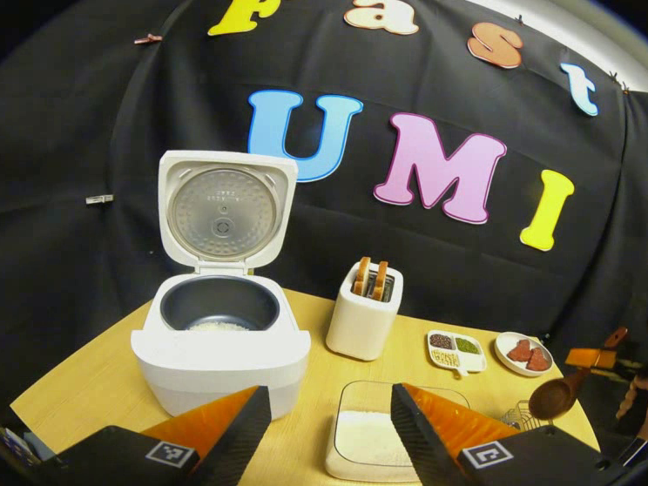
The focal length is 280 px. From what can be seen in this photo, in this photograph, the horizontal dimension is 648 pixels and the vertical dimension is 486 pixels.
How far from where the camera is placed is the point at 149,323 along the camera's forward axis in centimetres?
33.9

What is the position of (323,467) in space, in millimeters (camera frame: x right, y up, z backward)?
(-2, -359, -272)

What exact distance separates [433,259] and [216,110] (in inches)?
32.79

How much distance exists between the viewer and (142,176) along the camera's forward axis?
0.784 meters

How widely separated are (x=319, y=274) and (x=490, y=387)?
0.596m

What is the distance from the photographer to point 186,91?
27.35 inches

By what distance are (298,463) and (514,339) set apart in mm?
720

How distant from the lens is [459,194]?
0.707 metres

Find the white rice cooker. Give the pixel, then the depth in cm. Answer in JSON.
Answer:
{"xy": [221, 358], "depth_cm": 26.7}

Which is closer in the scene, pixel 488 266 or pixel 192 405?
pixel 192 405

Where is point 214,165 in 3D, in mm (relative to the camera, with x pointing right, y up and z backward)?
(-179, 146, -418)

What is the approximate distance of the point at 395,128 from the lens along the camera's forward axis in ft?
2.256

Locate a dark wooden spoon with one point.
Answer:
[555, 396]

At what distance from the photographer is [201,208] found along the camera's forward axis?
45.4cm

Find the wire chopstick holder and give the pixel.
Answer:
(523, 417)

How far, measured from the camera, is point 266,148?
0.745 metres

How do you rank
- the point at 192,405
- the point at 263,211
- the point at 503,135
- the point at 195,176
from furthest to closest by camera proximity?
the point at 503,135 > the point at 263,211 > the point at 195,176 > the point at 192,405

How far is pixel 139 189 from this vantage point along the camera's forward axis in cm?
79.2

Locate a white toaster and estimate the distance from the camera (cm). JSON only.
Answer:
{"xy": [365, 323], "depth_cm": 50.8}

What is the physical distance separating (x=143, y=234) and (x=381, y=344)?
0.873m

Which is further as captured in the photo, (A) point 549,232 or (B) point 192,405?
(A) point 549,232
